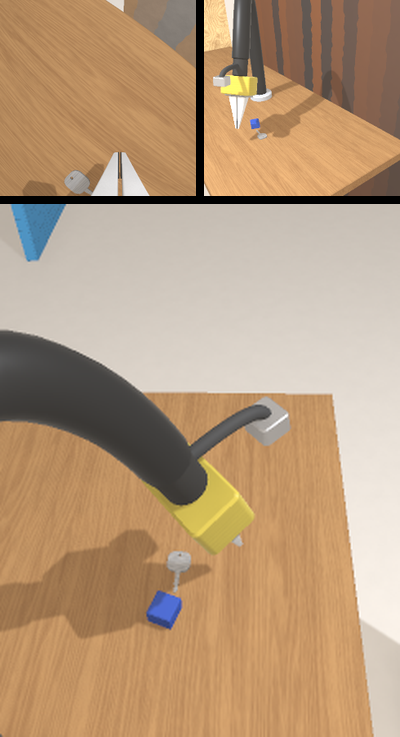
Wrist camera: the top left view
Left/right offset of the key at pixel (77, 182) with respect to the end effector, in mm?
Roughly 51mm left.
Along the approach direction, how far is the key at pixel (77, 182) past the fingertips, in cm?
Roughly 3cm ahead of the tips.
